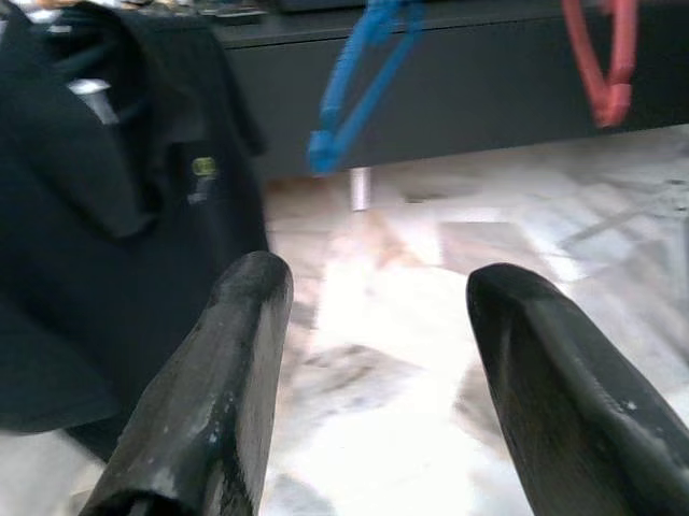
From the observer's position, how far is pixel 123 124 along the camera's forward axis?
375mm

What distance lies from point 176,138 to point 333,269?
2.519 feet

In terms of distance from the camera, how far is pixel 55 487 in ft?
2.559

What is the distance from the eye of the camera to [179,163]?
18.22 inches

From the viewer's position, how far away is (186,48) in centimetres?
43.7

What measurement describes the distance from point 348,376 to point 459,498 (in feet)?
1.008

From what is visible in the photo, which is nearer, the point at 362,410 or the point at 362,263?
the point at 362,410

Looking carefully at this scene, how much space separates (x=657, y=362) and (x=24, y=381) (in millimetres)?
1092

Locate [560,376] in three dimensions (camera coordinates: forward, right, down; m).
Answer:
(0.062, 0.030, 0.017)

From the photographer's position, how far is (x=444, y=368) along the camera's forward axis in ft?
3.073

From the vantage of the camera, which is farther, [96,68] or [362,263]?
[362,263]

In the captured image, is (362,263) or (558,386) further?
(362,263)

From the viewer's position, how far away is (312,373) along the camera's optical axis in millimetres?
937

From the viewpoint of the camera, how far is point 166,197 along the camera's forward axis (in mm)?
446

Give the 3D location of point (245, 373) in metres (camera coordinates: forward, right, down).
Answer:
(0.062, -0.015, 0.017)

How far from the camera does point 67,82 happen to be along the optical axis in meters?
0.312

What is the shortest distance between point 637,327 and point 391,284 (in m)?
0.573

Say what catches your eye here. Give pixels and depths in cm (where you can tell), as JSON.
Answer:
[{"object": "black shirt", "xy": [98, 214], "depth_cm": 35.9}, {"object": "blue hanger", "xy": [355, 87]}]
